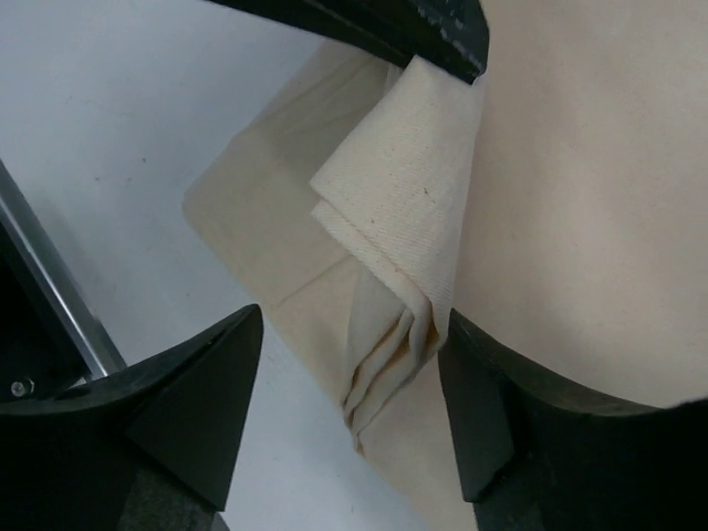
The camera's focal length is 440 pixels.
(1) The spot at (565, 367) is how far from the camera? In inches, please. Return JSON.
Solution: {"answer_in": 7.9}
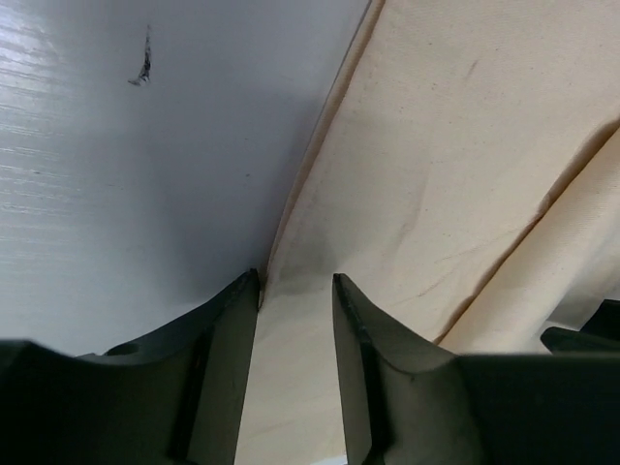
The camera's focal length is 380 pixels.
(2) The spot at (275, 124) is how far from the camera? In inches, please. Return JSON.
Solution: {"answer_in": 4.4}
